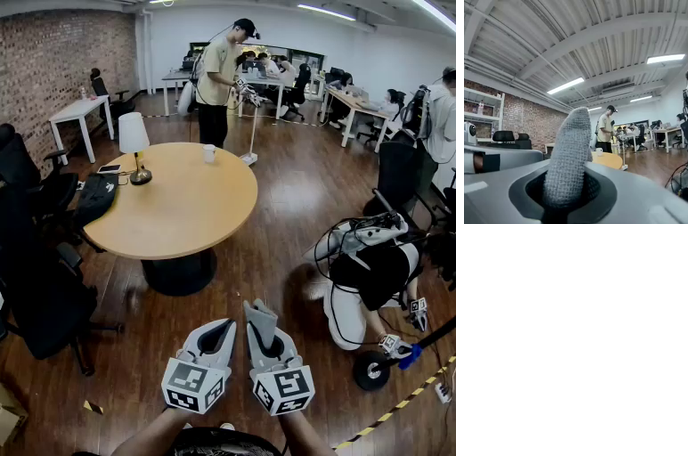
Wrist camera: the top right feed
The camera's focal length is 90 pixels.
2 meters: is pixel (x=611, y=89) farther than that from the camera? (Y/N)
Y
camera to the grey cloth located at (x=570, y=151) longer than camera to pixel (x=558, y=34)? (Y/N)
N
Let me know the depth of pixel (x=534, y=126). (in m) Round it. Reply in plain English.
The camera sees pixel (x=534, y=126) at a depth of 2.80 meters.
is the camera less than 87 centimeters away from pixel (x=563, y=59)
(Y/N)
N
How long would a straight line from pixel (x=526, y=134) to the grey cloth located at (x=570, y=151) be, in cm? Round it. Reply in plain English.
From pixel (x=526, y=134) to the grey cloth located at (x=570, y=151) it is 229 centimeters.
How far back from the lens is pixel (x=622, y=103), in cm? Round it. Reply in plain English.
In this image, the depth of pixel (x=622, y=103) is roughly 480 centimeters.
